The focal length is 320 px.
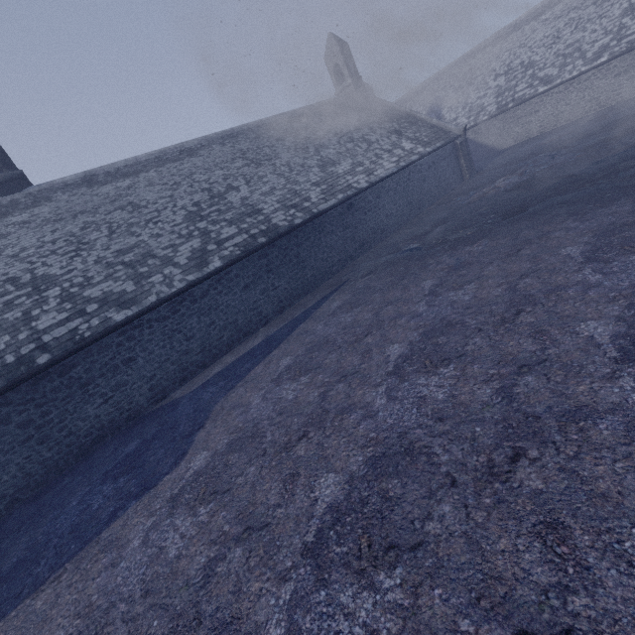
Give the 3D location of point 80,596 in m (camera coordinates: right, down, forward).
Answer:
(-3.56, 4.20, 4.78)

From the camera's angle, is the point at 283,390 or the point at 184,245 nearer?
the point at 283,390

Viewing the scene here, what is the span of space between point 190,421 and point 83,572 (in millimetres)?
3504

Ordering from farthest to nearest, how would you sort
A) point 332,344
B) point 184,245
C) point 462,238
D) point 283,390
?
point 184,245, point 462,238, point 332,344, point 283,390

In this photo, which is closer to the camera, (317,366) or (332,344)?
(317,366)

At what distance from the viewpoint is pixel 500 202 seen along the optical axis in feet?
43.7

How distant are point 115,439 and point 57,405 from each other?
1.83 meters

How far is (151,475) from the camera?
22.5ft

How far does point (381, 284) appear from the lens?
435 inches

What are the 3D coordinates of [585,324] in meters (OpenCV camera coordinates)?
(4.25, 0.12, 5.03)

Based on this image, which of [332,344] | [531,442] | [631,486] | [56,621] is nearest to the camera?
[631,486]

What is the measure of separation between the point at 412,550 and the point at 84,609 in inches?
189

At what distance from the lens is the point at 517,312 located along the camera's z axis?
6.14 m

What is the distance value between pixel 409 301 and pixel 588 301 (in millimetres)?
3947

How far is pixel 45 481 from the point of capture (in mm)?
8812

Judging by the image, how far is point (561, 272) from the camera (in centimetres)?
667

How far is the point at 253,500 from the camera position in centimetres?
492

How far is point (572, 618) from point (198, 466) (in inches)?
232

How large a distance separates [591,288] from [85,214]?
54.6 feet

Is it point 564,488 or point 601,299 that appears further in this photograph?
point 601,299

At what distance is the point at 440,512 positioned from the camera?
3.53 meters

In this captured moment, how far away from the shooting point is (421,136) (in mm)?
20859

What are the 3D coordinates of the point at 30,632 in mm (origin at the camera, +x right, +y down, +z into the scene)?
(-4174, 4577, 4613)
